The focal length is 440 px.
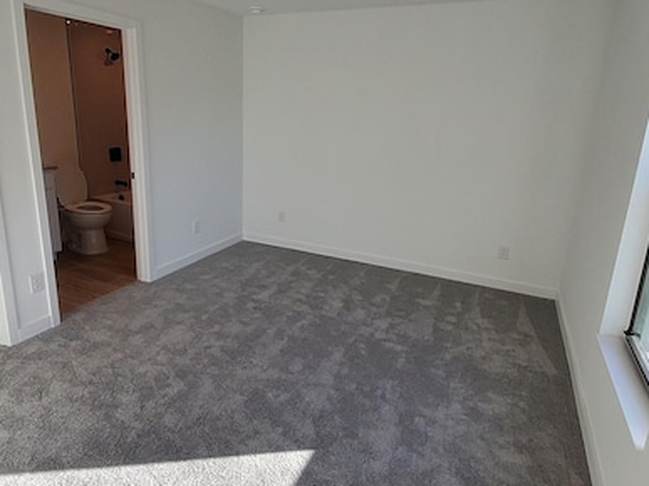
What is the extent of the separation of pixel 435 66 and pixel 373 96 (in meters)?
0.60

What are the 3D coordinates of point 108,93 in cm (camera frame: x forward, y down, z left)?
(488, -175, 252)

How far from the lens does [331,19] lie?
3.99m

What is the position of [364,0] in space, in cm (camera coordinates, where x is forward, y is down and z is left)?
(356, -201, -32)

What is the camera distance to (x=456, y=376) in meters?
2.72

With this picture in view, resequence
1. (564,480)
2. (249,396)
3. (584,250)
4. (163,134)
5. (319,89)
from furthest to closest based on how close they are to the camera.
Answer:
(319,89)
(163,134)
(584,250)
(249,396)
(564,480)

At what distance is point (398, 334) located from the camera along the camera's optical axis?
3162 millimetres

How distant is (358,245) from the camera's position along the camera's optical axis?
4534 mm

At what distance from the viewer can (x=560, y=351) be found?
3066 mm

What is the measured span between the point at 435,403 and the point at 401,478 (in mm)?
597

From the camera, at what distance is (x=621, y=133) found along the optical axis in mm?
2456

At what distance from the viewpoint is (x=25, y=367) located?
2.49 m

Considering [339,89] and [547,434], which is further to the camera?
[339,89]

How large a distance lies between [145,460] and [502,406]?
5.99ft

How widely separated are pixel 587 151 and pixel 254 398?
120 inches

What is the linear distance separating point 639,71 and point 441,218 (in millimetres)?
2025

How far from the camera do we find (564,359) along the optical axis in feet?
9.72

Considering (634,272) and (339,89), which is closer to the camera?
(634,272)

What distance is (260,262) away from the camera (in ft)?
14.4

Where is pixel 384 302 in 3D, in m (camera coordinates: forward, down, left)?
(3.65, 0.48, -0.48)

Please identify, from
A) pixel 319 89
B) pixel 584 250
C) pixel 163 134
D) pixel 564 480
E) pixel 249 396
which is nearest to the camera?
pixel 564 480

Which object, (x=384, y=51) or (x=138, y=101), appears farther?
(x=384, y=51)

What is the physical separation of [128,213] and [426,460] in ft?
13.1
